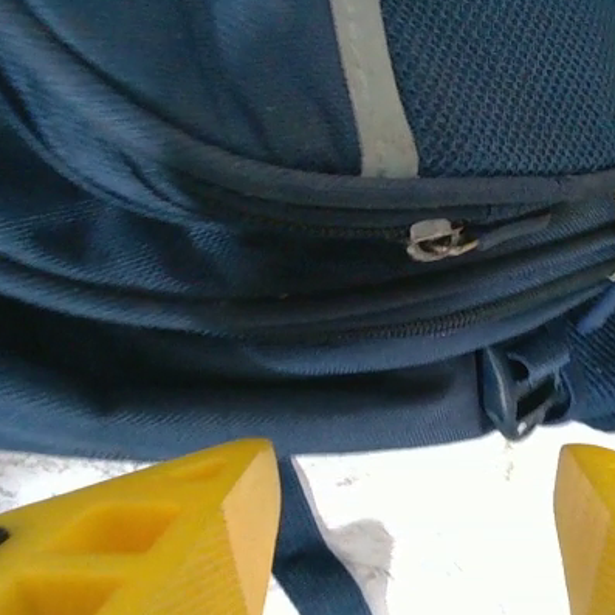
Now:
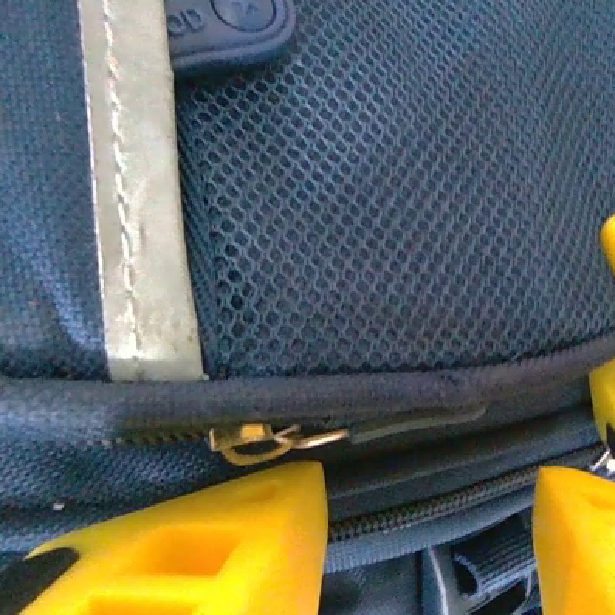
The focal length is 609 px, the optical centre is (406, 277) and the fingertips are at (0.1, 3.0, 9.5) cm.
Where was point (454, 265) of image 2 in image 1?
[550, 101]
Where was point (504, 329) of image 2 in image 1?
[586, 148]
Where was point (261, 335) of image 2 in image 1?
[445, 148]
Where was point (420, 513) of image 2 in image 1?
[501, 309]
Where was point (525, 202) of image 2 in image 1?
[590, 53]
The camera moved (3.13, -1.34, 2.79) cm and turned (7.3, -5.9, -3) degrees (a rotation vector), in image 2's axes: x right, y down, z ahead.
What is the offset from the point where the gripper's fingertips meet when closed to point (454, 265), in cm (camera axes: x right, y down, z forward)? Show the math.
Match in image 1: (550, 101)
Lens distortion: small
Without the rotation = (550, 101) rotated by (-7.3, 5.9, 3) degrees = (620, 188)
Disparity in x = 620 − 454 = 166 px
Pixels from centre = 620 − 406 = 214 px
Depth = (focal length × move right − pixels from centre × move ahead) ÷ disparity = (609 × 3.13 − 214 × 2.79) ÷ 166 = (1906.17 − 597.06) ÷ 166 = 1309.11 ÷ 166 = 7.9 cm
Right of the camera = (x − centre x) × depth ÷ focal length = (454 − 406) × 7.9 ÷ 609 = 0.6 cm
Down from the camera = (y − centre y) × depth ÷ focal length = (265 − 277) × 7.9 ÷ 609 = -0.2 cm
From the fingertips = (right, down, depth) − fingertips = (0.6, -0.2, 7.9) − (0.1, 3.0, 9.5) = (0.5, -3.2, -1.6) cm
Is that point where the fingertips would close? no
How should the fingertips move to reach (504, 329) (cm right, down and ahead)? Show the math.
Match in image 1: (586, 148)
Lens distortion: small
Without the rotation = (586, 148) rotated by (-7.3, 5.9, 3) degrees = (657, 236)
Disparity in x = 657 − 504 = 153 px
Pixels from centre = 657 − 406 = 251 px
Depth = (focal length × move right − pixels from centre × move ahead) ÷ disparity = (609 × 3.13 − 251 × 2.79) ÷ 153 = (1906.17 − 700.29) ÷ 153 = 1205.88 ÷ 153 = 7.9 cm
Right of the camera = (x − centre x) × depth ÷ focal length = (504 − 406) × 7.9 ÷ 609 = 1.3 cm
Down from the camera = (y − centre y) × depth ÷ focal length = (329 − 277) × 7.9 ÷ 609 = 0.7 cm
From the fingertips = (right, down, depth) − fingertips = (1.3, 0.7, 7.9) − (0.1, 3.0, 9.5) = (1.2, -2.3, -1.6) cm
Is that point where the fingertips would close? no
